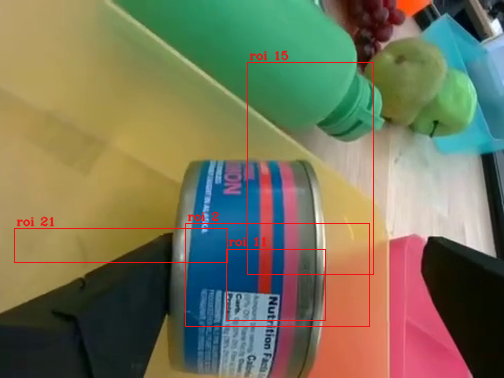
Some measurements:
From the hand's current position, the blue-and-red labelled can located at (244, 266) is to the left.
